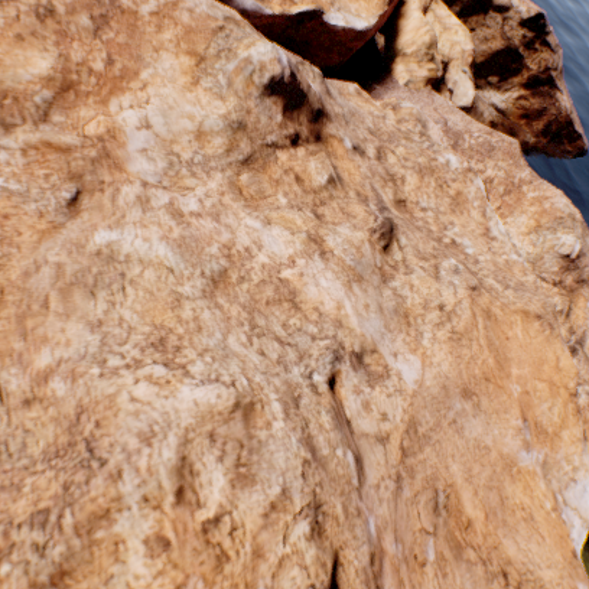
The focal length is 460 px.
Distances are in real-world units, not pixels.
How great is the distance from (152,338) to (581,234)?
35714 millimetres

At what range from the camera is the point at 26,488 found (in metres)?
10.8

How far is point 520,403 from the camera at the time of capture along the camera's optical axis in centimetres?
2010

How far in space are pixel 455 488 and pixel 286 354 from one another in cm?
834

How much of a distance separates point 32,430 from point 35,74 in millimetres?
12452

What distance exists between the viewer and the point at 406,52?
39.3m

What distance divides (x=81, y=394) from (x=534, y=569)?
16.9 metres

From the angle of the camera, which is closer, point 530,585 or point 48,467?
point 48,467

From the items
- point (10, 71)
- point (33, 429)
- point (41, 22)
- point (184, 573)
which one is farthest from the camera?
point (41, 22)

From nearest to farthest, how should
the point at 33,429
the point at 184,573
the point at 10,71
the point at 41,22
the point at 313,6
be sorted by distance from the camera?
the point at 184,573
the point at 33,429
the point at 10,71
the point at 41,22
the point at 313,6

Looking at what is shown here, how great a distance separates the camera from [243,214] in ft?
61.0

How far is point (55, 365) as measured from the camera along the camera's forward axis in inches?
487

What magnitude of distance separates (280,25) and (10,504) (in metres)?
29.4

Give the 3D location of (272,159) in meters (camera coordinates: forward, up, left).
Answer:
(20.72, 6.18, 1.03)

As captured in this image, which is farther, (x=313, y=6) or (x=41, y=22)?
(x=313, y=6)

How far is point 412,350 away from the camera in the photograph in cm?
1885

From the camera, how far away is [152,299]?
1467 centimetres

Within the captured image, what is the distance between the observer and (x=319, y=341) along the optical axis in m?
16.5

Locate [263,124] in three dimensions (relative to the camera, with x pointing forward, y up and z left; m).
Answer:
(20.45, 7.69, 1.41)

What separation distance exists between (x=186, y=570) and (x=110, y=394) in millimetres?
4454

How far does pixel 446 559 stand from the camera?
16.5 meters

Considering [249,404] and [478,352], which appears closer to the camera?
[249,404]

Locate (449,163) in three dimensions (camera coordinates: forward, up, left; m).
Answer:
(28.21, 8.13, -9.59)
